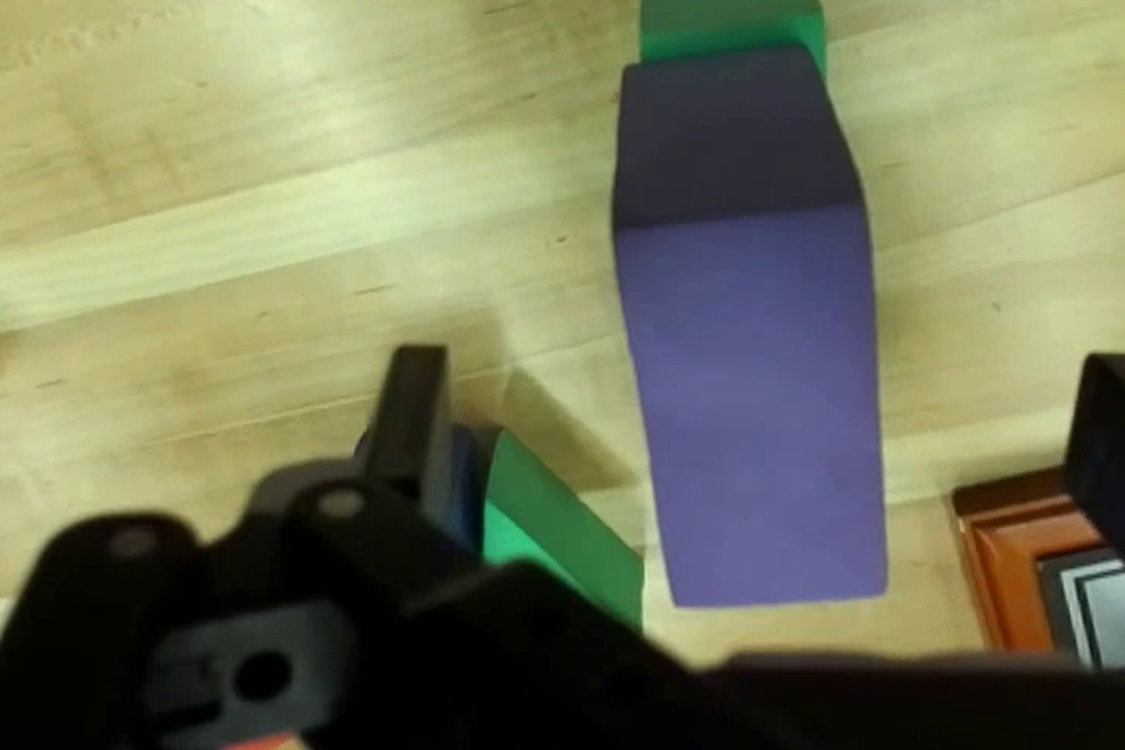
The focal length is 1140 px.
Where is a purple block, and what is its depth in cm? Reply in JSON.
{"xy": [755, 329], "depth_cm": 16.8}
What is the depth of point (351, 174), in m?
0.33
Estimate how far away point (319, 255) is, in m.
0.34
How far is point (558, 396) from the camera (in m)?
0.36
